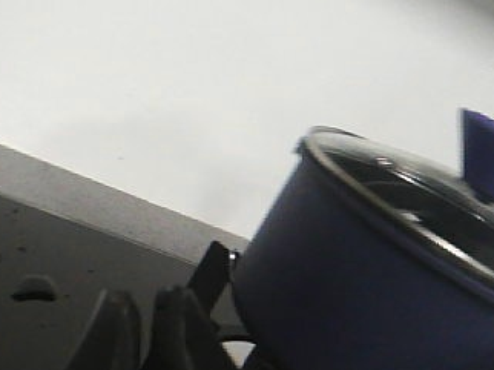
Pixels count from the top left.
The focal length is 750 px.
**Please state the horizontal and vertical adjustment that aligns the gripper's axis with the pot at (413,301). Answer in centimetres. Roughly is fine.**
It's 10 cm to the right and 9 cm down in the gripper's frame.

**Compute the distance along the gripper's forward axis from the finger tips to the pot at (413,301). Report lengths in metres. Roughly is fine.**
Looks like 0.15 m.

